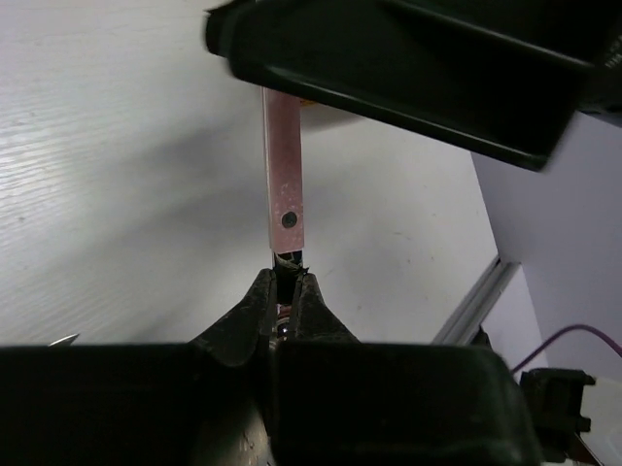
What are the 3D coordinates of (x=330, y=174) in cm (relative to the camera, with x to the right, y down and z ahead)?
(2.6, -5.9, 36.0)

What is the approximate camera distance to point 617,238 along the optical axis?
21.47 inches

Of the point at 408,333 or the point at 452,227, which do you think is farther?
the point at 452,227

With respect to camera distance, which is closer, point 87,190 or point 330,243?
point 87,190

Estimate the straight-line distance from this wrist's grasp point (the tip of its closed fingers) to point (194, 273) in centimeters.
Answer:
13.3

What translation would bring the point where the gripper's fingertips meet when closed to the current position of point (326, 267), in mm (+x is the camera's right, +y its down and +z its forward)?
(26, 11, 198)

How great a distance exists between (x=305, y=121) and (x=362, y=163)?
3.24 inches

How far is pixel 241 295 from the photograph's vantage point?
0.286m

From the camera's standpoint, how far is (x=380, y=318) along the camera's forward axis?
0.393m

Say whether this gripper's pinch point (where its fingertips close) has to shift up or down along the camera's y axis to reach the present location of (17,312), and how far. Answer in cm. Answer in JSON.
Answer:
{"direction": "down", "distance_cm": 2.2}

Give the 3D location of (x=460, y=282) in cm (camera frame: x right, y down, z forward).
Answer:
(21.1, 6.1, 51.2)

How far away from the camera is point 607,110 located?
14.5 centimetres

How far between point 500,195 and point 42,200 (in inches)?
24.64

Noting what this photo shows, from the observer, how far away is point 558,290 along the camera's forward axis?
0.631 m

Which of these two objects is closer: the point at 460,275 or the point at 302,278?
the point at 302,278

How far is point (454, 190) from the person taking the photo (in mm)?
521

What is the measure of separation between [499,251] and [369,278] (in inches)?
15.42

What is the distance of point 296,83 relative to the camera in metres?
0.085

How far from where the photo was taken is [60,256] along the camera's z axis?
0.690ft

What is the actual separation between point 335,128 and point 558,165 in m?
0.388

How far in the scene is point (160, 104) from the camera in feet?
0.836

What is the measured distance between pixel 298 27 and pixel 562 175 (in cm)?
60.9

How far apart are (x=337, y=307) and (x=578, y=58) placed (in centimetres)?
28.9

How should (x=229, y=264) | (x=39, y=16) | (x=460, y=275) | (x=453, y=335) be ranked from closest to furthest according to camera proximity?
(x=39, y=16)
(x=229, y=264)
(x=453, y=335)
(x=460, y=275)

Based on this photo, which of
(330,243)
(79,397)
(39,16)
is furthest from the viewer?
(330,243)

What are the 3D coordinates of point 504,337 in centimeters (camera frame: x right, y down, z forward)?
(31.1, 15.6, 58.5)

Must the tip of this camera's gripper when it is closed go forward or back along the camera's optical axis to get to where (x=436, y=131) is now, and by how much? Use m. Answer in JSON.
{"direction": "back", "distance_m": 0.056}
